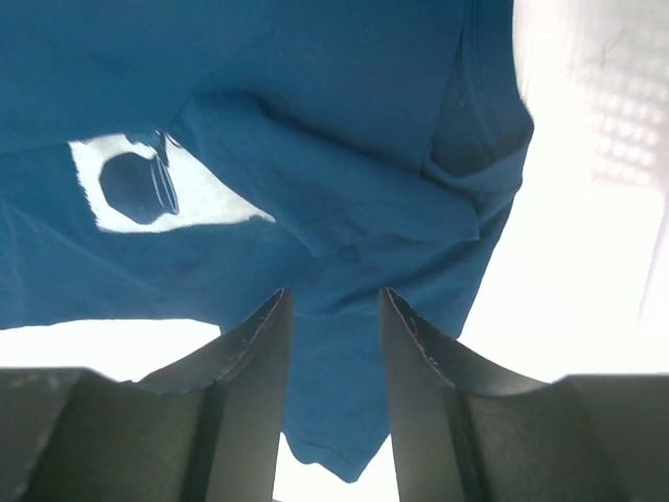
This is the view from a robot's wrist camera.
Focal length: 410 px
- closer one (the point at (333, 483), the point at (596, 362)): The point at (596, 362)
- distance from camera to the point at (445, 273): 10.4 inches
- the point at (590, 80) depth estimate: 7.9 inches
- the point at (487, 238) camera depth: 9.7 inches
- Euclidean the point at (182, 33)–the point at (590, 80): 9.3 inches
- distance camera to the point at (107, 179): 13.1 inches
